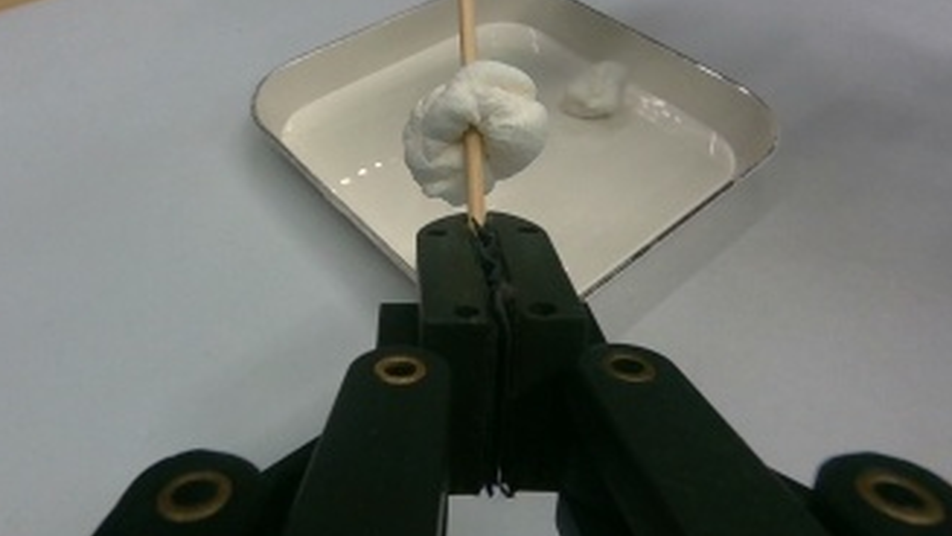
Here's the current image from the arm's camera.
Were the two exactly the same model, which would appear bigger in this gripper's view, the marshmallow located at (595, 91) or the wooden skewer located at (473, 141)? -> the wooden skewer
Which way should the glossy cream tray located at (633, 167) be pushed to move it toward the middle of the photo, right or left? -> left
